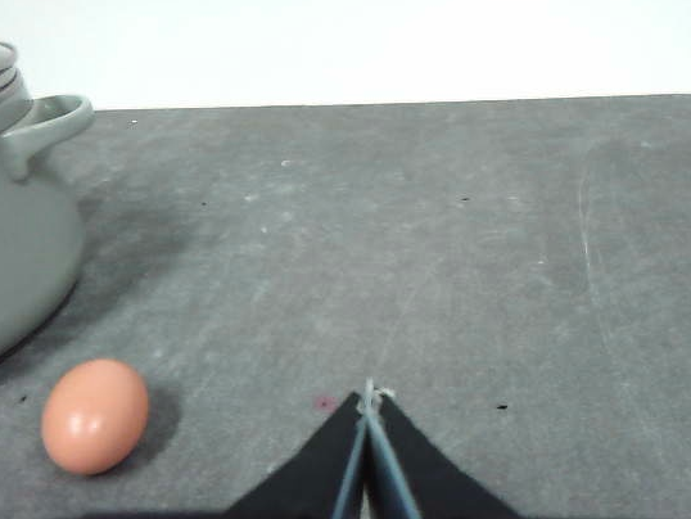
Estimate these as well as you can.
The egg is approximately 4.3 centimeters in width.
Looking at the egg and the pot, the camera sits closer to the egg.
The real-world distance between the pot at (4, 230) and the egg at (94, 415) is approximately 12.1 centimeters.
